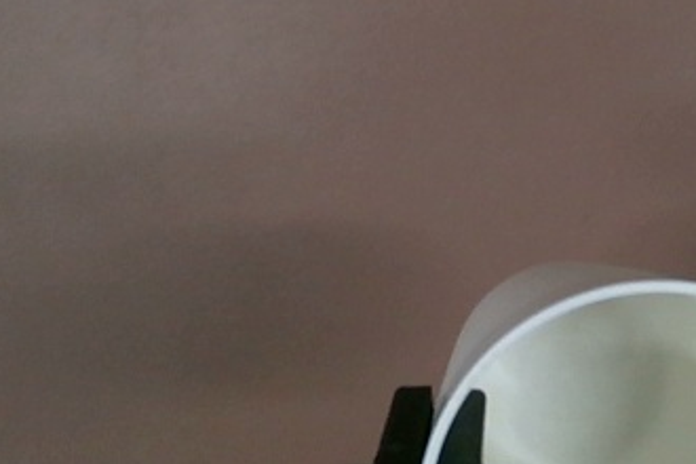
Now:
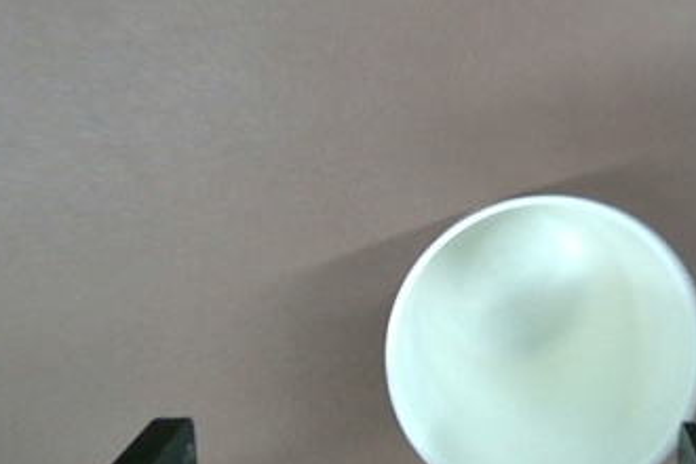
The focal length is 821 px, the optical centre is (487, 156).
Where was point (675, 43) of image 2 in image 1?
[340, 256]
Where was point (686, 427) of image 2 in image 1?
on the gripper
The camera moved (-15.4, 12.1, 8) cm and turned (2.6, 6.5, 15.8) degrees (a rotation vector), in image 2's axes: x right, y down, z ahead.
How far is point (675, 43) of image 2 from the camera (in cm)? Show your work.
In image 1: (340, 256)
Lens distortion: small
Without the rotation = (340, 256) rotated by (-2.6, -6.5, -15.8) degrees = (281, 347)
Shift in x = 281 - 675 = -394 px
Pixels from centre = 281 - 487 = -206 px
Depth = (focal length * move right - pixels from centre * move ahead) / shift = (821 * (-15.4) - (-206) * 8) / (-394) = (-12643.4 - (-1648)) / (-394) = -10995.4 / (-394) = 27.9 cm
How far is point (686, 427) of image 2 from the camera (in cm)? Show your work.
In image 1: it moves with the camera, so can't triangulate
Depth ≈ 14.7 cm
